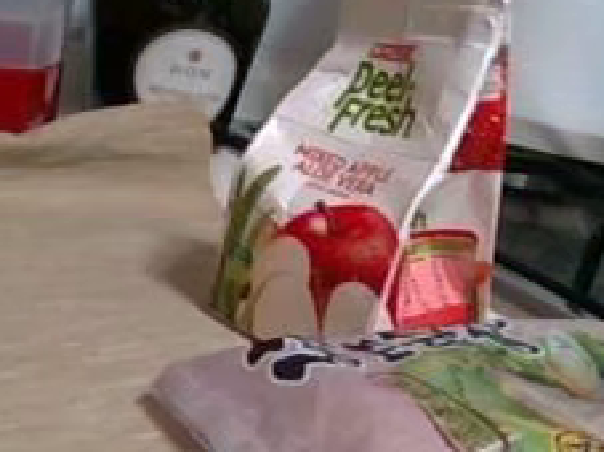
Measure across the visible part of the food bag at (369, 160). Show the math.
Real span: about 7.8 cm
Opposite edges: (244, 152), (502, 169)
Span in the image = sqrt((502 - 244)^2 + (169 - 152)^2) = 259 px
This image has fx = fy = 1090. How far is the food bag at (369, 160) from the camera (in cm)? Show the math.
Depth = focal length * real span / span in the image = 1090 * 7.8 / 259 = 32.8 cm
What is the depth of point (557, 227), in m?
0.51
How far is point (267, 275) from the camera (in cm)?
32.8
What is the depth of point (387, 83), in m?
0.32
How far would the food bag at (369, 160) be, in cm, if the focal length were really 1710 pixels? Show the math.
Depth = focal length * real span / span in the image = 1710 * 7.8 / 259 = 51.5 cm
